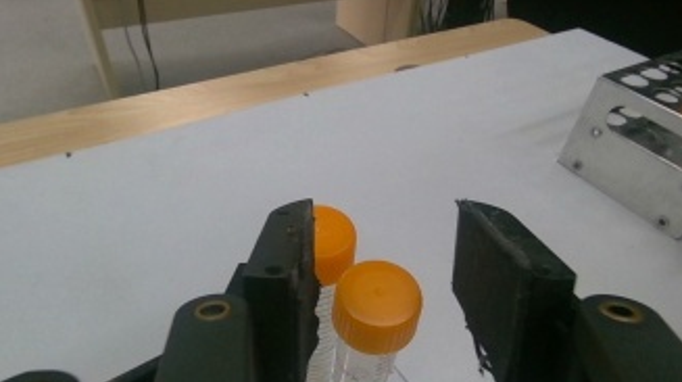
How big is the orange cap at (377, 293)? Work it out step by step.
Real size ~ 2.2 cm
Opposite edges: (377, 261), (377, 353)
Size in the image = 353 - 261 = 92 px
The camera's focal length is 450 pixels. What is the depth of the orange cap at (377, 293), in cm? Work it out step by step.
Distance = focal length * real size / size in the image = 450 * 2.2 / 92 = 10.8 cm
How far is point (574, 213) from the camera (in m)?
0.318
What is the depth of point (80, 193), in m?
0.302
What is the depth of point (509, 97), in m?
0.434
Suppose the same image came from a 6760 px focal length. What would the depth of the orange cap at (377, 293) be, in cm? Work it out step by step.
Distance = focal length * real size / size in the image = 6760 * 2.2 / 92 = 161.7 cm
